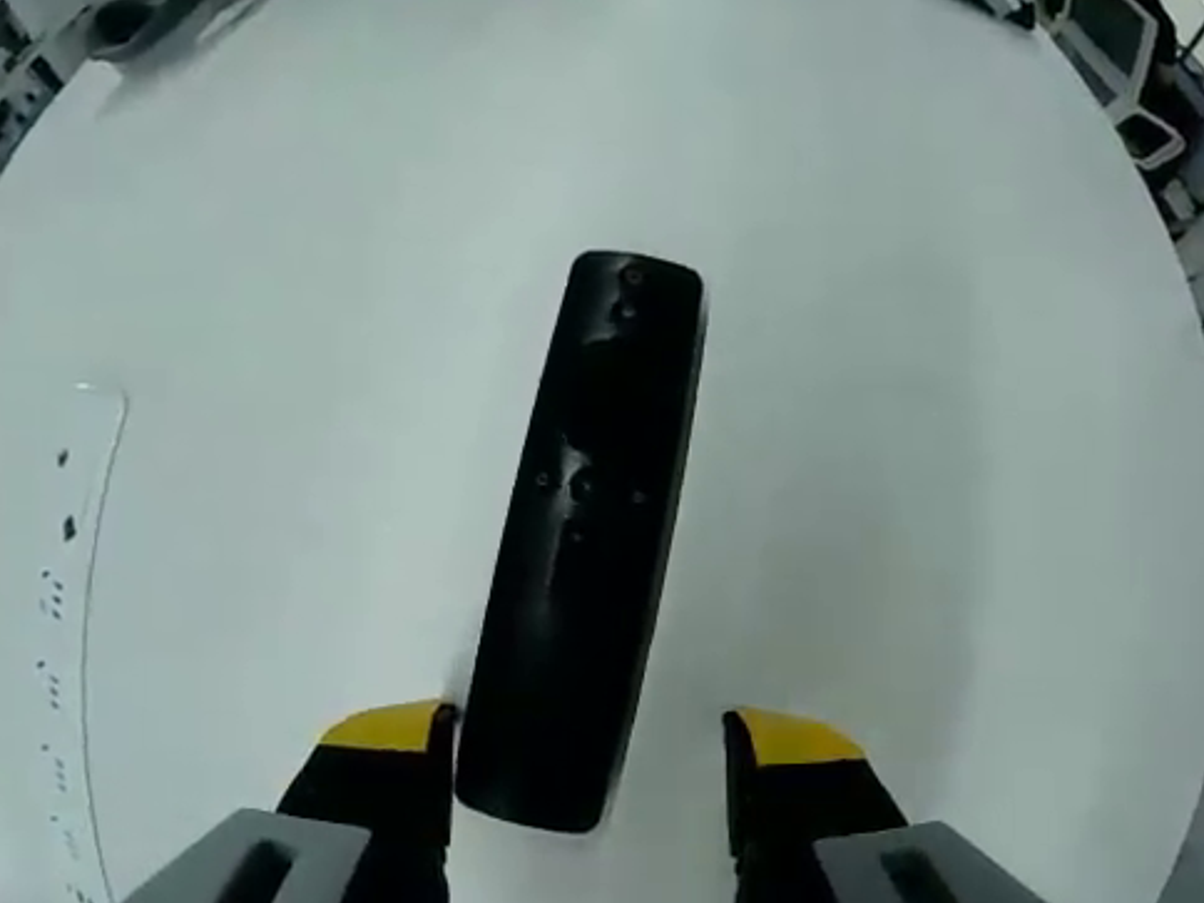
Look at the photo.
Query: Where in the image can you see the white table?
Result: column 944, row 381
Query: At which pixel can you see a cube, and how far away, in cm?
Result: Cube not visible
